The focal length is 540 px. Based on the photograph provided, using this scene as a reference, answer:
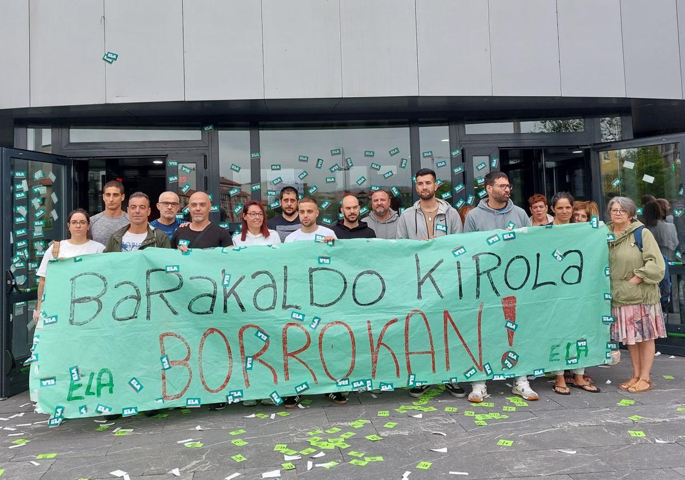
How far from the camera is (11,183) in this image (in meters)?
5.59

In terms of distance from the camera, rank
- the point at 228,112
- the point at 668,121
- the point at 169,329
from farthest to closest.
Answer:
the point at 668,121 > the point at 228,112 > the point at 169,329

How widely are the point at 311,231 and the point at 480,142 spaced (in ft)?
11.4

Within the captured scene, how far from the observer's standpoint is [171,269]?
14.3ft

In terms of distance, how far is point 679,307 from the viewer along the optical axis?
6.67m

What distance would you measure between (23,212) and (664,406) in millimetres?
6381

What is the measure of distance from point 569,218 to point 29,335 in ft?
19.1

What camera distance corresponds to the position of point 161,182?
10.5 metres

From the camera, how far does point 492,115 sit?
7.34 meters

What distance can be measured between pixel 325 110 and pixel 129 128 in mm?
2546

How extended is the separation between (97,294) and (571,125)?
630 centimetres

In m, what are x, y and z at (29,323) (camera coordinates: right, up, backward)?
(-3.42, -0.91, -5.89)

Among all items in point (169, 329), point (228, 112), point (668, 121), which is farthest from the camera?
point (668, 121)

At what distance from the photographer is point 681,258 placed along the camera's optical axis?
6535mm

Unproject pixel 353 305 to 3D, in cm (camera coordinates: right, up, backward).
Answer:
(9, -54, -448)

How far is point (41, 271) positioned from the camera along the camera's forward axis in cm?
466

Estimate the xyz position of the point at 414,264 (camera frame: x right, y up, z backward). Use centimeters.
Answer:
(62, -21, -459)

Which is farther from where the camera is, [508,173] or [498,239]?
[508,173]

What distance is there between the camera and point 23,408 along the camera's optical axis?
16.2 feet

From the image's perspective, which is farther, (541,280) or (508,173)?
(508,173)

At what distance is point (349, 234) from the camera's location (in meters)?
5.09

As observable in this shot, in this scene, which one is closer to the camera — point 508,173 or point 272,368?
point 272,368

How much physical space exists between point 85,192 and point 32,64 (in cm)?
184
